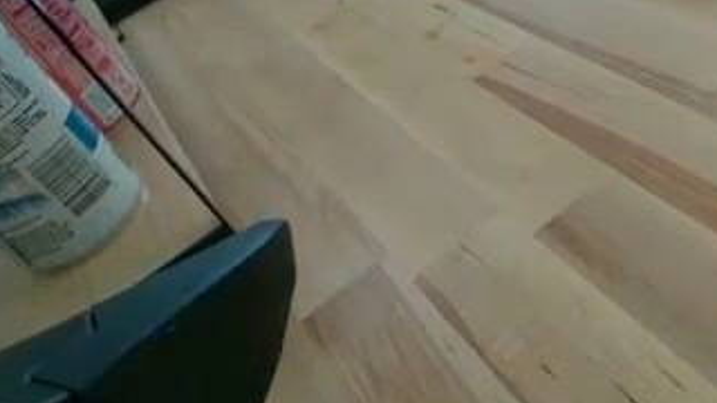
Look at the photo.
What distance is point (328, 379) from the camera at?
approx. 285 millimeters
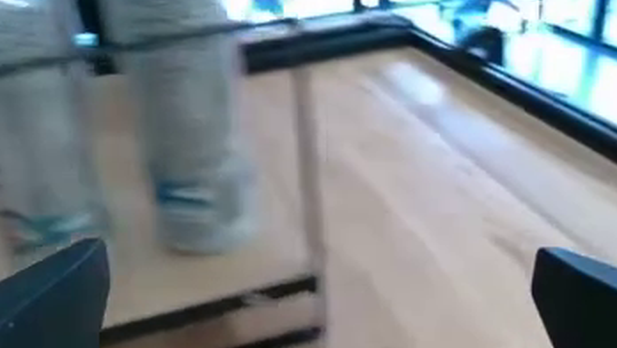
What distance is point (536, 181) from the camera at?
approx. 455 millimeters
